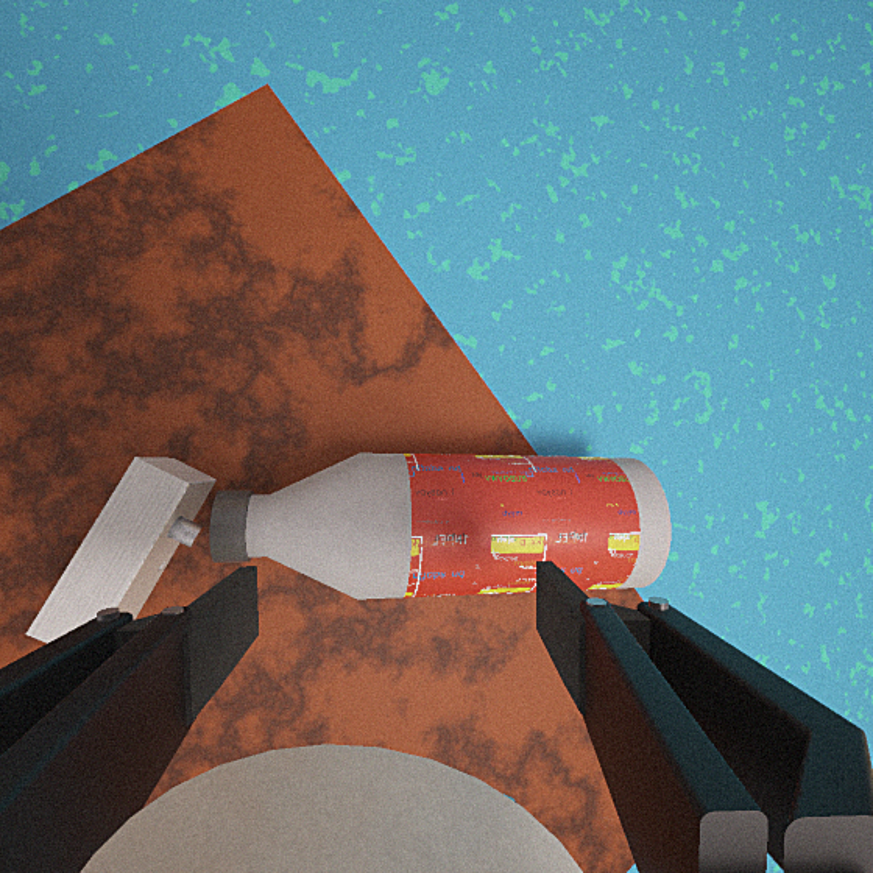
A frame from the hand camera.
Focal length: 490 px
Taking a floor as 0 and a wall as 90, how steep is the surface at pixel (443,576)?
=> Roughly 35 deg
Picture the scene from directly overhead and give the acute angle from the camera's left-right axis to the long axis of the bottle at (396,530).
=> Roughly 1 deg
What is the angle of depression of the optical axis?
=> Roughly 78 deg
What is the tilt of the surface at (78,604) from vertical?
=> Roughly 90 deg
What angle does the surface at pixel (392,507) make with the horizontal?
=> Roughly 19 deg
